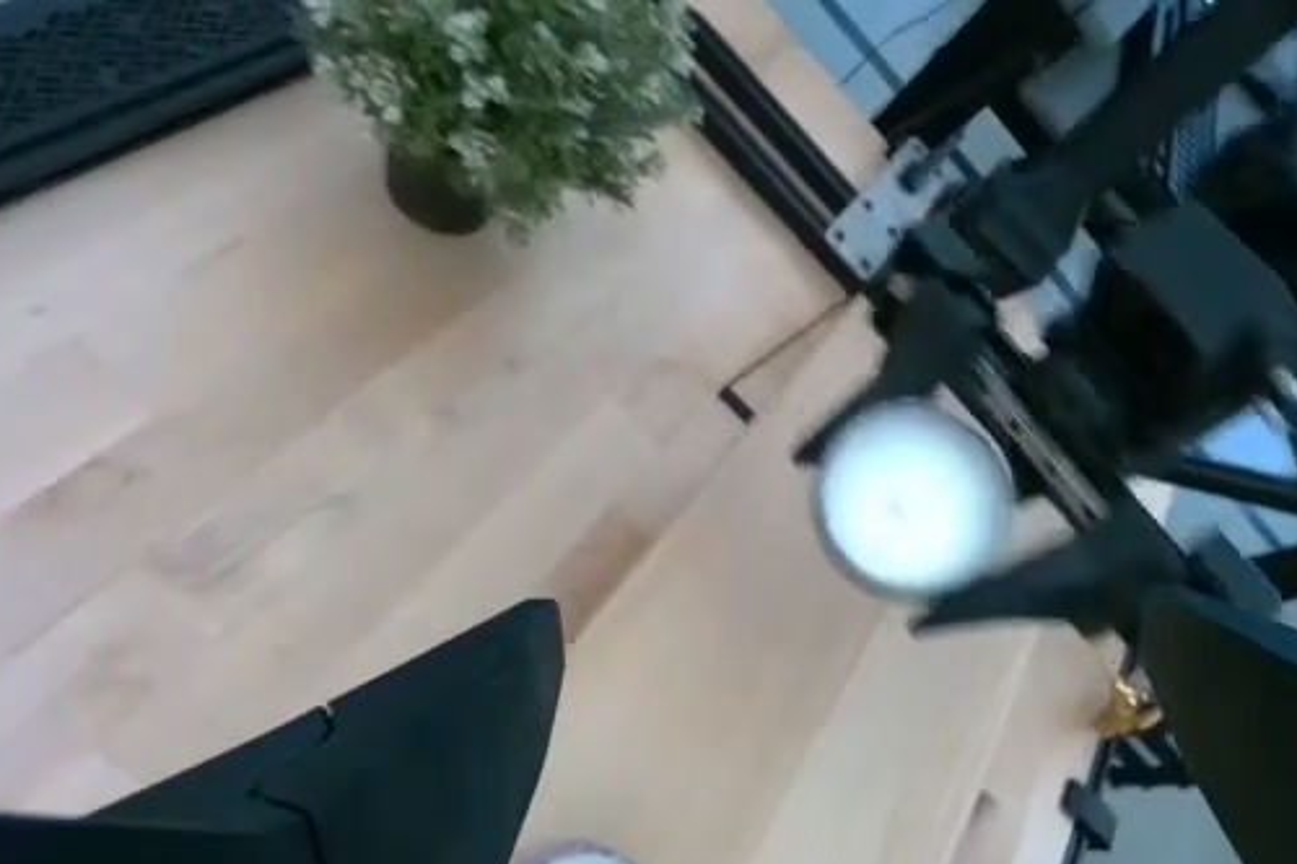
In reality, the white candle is 2.4 inches wide.
